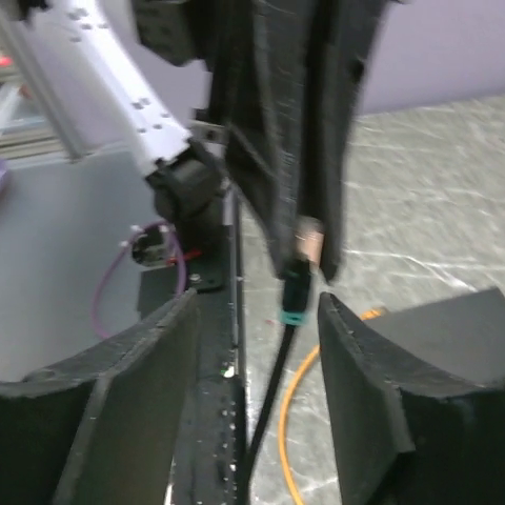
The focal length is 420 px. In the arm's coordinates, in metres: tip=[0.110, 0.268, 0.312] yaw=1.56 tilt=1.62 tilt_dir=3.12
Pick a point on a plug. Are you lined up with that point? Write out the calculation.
Plug: pixel (306, 243)
Going straight down, the gripper lands at: (313, 496)
Gap right in the picture ≈ 0.020 m
Gap up in the picture ≈ 0.021 m
Picture right, in the arm's axes = (cos(yaw), sin(yaw)) = (cos(1.56), sin(1.56)) = (0.011, 1.000)
Picture up, in the arm's axes = (-sin(yaw), cos(yaw)) = (-1.000, 0.011)
Move = gap right × picture right + gap up × picture up = 0.020 × (0.011, 1.000) + 0.021 × (-1.000, 0.011) = (-0.021, 0.020) m
New position = tip + move = (0.110, 0.268) + (-0.021, 0.020) = (0.089, 0.288) m
Distance to move = √((-0.021)² + 0.020²) = 0.029 m
Lined up (within 0.02 m)? 0.029 ≥ 0.02, so no
